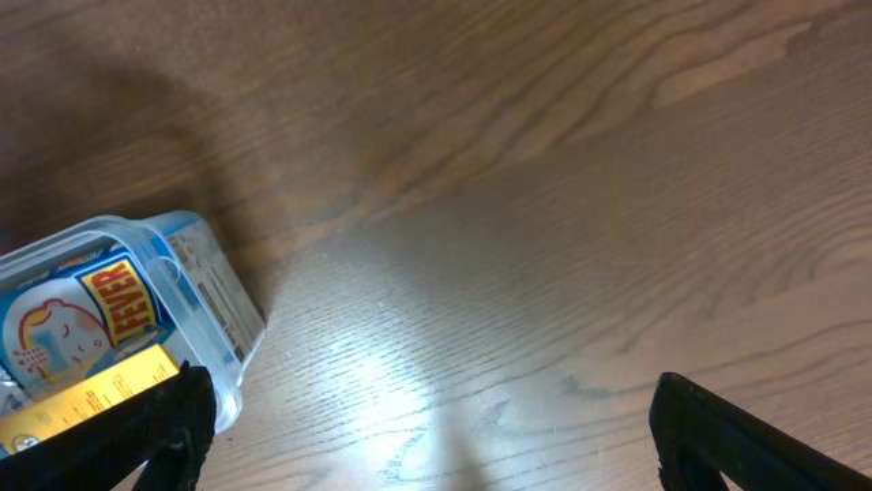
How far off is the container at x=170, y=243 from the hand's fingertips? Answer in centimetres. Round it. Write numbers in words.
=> twenty-two centimetres
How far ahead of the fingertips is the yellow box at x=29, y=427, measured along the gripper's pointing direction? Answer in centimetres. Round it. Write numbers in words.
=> eleven centimetres
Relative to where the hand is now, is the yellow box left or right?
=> left
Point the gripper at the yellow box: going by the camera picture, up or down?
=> down
